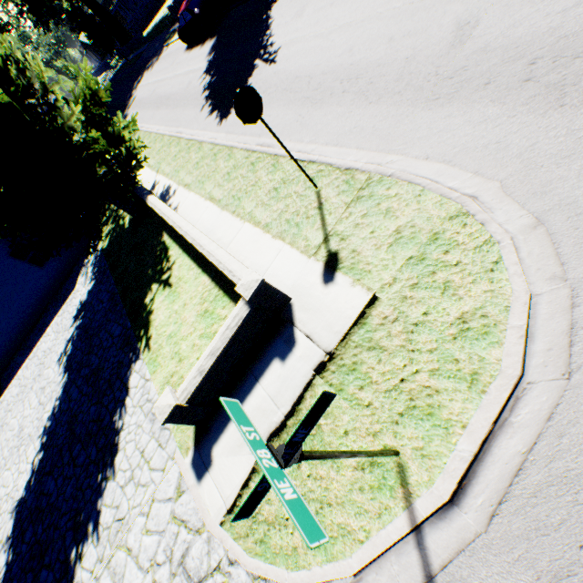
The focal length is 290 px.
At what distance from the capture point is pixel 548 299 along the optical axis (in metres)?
3.21

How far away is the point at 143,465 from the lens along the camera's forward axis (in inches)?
241

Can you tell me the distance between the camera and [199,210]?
30.0 feet

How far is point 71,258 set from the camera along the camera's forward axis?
1589 centimetres

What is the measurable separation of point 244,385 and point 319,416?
3.58 metres

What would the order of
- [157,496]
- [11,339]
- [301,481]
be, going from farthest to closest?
[11,339] → [157,496] → [301,481]

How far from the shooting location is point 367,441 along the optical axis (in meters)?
3.65

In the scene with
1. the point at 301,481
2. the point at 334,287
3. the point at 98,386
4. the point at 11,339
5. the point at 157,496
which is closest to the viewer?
the point at 301,481

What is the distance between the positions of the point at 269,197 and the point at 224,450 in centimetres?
547

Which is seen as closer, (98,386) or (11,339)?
(98,386)

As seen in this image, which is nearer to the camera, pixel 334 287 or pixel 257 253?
pixel 334 287

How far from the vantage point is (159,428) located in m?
6.28

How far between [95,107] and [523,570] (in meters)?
15.5

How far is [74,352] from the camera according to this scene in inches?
431

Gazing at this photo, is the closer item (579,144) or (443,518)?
(443,518)

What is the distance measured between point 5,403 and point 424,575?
1807cm

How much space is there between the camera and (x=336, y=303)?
15.5 feet

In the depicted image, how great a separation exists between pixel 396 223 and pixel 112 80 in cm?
6361

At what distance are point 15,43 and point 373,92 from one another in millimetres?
10453

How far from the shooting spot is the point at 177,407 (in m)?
4.86

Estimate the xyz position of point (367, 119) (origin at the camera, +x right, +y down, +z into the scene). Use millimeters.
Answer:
(1629, -3677, 6242)

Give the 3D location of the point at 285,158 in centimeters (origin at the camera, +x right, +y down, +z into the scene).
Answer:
(-15, -334, 734)

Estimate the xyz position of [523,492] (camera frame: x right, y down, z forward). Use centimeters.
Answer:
(221, 191, 277)
